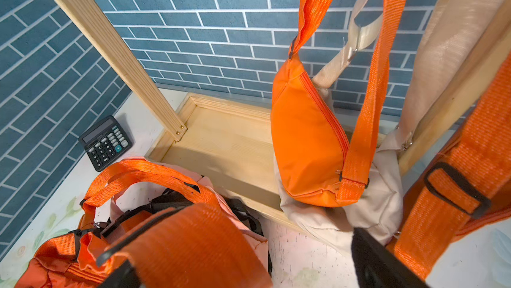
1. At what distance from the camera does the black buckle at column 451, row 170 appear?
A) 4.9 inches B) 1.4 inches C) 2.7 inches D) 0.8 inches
A
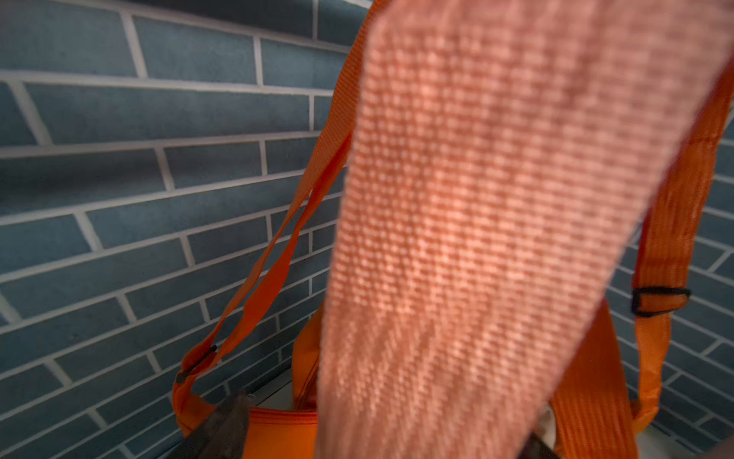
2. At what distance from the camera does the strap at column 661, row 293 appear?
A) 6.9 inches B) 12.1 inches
A
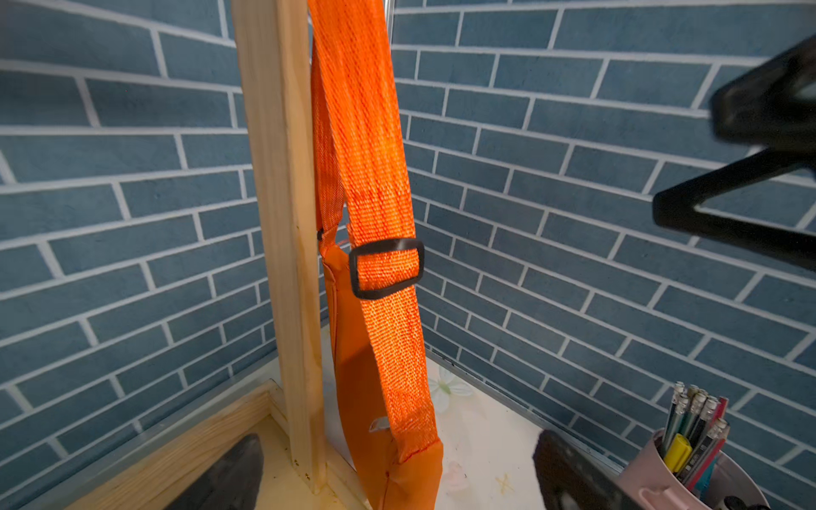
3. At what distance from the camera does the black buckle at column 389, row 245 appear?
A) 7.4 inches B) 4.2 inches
B
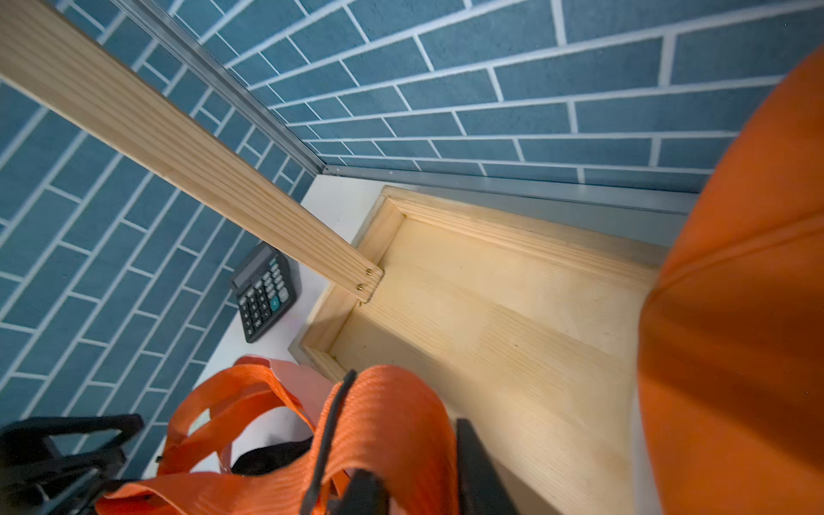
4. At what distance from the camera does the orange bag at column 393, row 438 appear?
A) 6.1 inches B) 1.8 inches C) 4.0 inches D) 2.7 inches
D
